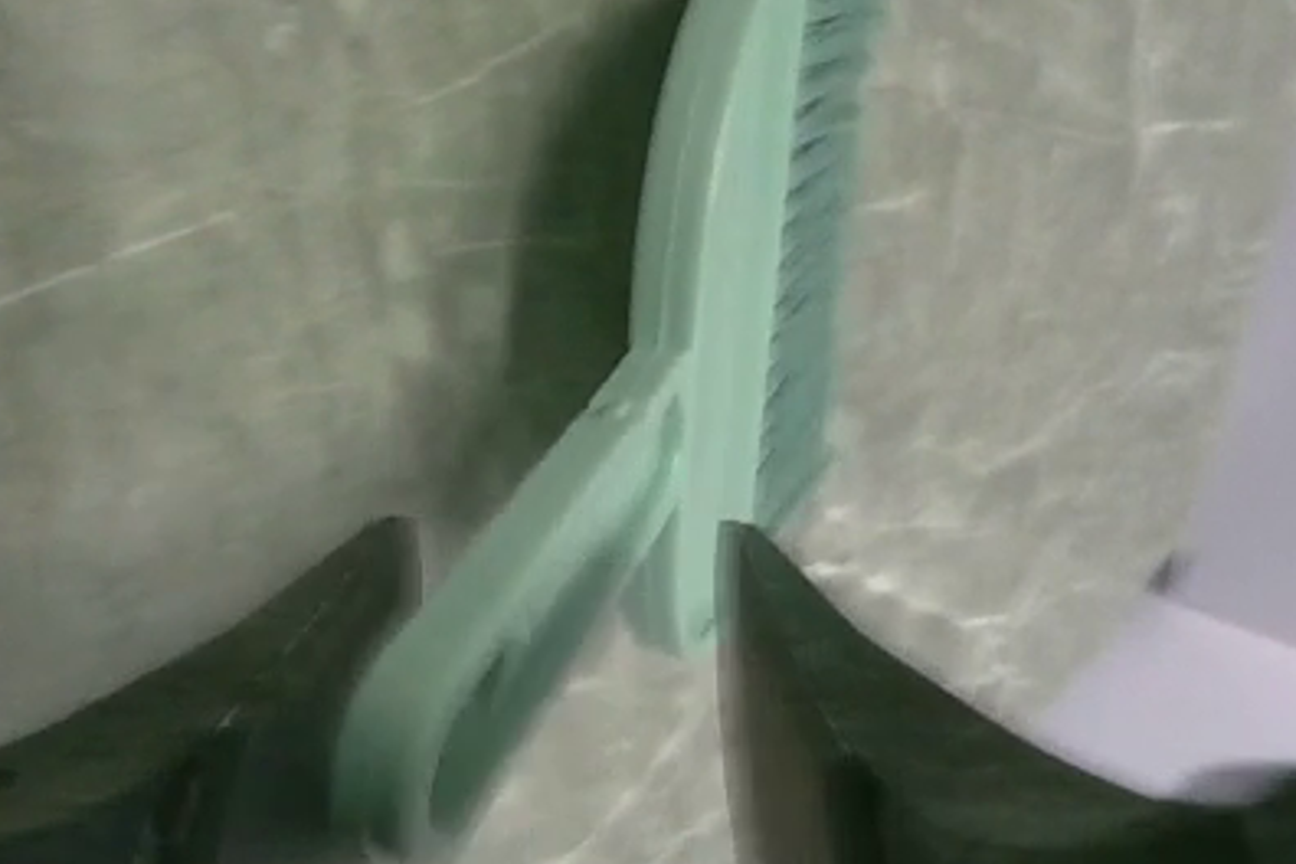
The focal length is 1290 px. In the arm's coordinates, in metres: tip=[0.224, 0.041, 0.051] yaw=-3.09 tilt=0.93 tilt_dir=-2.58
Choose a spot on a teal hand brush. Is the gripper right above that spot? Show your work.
Teal hand brush: at (754, 247)
Spot straight below the gripper: (560, 561)
Error right in the image ≈ 0.063 m
Error up in the image ≈ 0.017 m
Image right, in the arm's axes = (cos(yaw), sin(yaw)) = (cos(-3.09), sin(-3.09)) = (-0.999, -0.052)
Image up, in the arm's axes = (-sin(yaw), cos(yaw)) = (0.052, -0.999)
Move = error right · image right + error up · image up = 0.063 · (-0.999, -0.052) + 0.017 · (0.052, -0.999) = (-0.062, -0.020) m
New position = tip + move = (0.224, 0.041) + (-0.062, -0.020) = (0.162, 0.021) m
Length of the move = √((-0.062)² + (-0.020)²) = 0.065 m
Lined up (within 0.02 m)? 0.065 ≥ 0.02, so no
